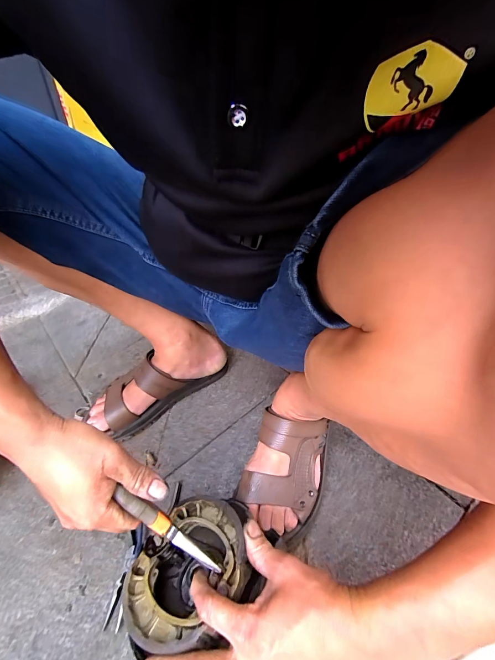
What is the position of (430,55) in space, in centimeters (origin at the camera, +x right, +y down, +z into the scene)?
(5.9, -8.9, 10.2)

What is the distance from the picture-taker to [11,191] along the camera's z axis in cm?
31.3

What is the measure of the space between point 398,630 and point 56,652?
0.34 m

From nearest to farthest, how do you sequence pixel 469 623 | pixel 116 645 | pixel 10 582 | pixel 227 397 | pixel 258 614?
pixel 469 623 < pixel 258 614 < pixel 116 645 < pixel 10 582 < pixel 227 397

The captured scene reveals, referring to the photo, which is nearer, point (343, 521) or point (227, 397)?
point (343, 521)

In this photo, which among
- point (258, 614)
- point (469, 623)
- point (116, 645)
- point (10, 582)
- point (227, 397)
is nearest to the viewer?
point (469, 623)

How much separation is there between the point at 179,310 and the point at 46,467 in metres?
0.25

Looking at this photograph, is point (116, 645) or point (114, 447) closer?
point (114, 447)

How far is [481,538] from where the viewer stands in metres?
0.20

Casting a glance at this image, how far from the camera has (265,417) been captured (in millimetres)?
423

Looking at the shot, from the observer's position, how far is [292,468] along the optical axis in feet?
1.26

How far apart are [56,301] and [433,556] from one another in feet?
2.91

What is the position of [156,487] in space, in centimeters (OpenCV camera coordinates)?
(-8.4, 14.6, 28.3)

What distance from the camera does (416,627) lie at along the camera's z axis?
19.8 cm

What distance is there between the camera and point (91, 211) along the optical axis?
0.34m

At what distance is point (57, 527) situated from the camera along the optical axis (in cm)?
40.2

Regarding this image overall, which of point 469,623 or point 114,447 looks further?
point 114,447

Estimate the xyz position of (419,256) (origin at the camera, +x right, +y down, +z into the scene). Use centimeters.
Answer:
(5.4, -2.2, 9.6)

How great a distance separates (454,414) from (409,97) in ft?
0.36

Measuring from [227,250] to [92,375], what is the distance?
47.2 cm

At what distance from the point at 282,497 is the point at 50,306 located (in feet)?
2.41

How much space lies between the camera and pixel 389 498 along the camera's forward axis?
1.324ft

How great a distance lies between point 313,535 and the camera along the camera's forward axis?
37.5 centimetres
